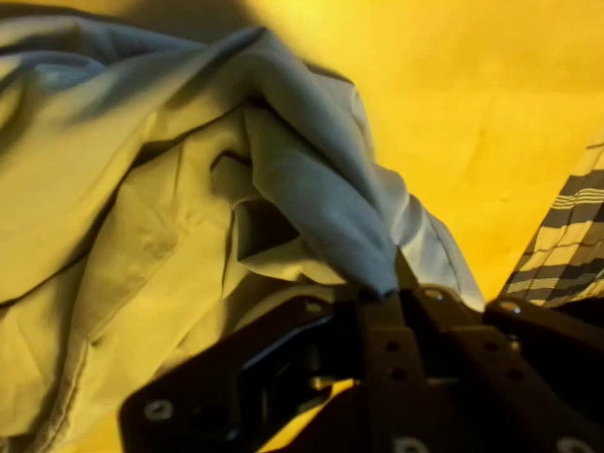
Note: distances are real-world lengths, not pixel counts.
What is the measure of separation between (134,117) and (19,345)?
0.492 feet

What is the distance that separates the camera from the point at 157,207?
0.219 m

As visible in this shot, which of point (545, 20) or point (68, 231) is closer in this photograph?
point (68, 231)

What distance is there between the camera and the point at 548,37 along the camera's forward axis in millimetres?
292

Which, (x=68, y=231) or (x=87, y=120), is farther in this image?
(x=68, y=231)

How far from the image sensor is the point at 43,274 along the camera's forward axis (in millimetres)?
241

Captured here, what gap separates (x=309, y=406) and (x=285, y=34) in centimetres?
18.8

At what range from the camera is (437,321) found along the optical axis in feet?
0.376

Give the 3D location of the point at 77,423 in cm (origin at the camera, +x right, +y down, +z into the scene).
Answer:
(-13.2, 11.6, 26.8)

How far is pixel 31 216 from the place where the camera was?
0.217m

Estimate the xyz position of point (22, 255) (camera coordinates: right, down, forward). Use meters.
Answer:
(-0.141, 0.014, 0.229)

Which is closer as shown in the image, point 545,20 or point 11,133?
point 11,133

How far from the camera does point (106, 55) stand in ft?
0.675

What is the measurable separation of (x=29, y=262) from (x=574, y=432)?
0.796 ft

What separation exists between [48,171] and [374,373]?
0.589ft

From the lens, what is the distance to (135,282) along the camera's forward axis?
233 millimetres

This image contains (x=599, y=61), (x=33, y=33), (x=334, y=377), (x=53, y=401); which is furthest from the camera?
(x=599, y=61)

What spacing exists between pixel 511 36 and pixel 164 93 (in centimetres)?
21.3

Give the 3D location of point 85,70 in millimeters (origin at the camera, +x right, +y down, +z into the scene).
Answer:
(-93, -67, 196)

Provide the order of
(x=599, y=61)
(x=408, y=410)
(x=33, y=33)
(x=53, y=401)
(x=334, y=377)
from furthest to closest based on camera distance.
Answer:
(x=599, y=61) > (x=53, y=401) > (x=33, y=33) > (x=334, y=377) > (x=408, y=410)

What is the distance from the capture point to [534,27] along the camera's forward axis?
0.285 m

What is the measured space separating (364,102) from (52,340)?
22.7 centimetres

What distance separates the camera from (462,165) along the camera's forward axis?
0.345 metres
